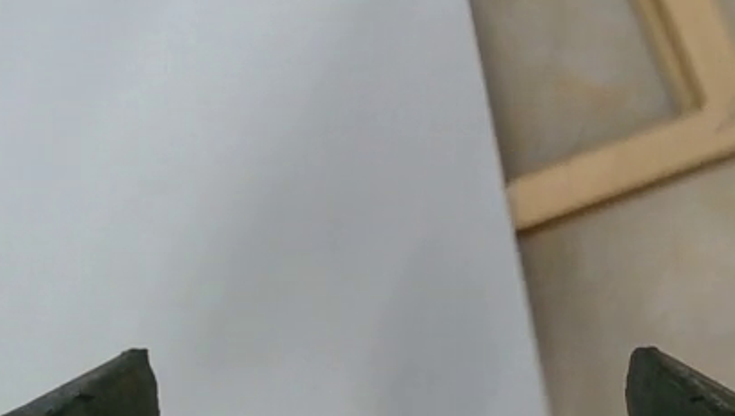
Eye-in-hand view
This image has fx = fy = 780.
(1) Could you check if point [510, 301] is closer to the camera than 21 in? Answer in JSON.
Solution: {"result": true}
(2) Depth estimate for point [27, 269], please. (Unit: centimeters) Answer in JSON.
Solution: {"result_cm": 31.5}
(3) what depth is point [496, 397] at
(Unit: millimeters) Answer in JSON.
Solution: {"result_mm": 251}
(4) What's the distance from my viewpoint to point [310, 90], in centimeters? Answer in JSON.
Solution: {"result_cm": 29.5}
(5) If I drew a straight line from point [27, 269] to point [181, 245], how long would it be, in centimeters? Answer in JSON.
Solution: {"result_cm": 6.7}
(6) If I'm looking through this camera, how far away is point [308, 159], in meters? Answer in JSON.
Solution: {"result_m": 0.289}
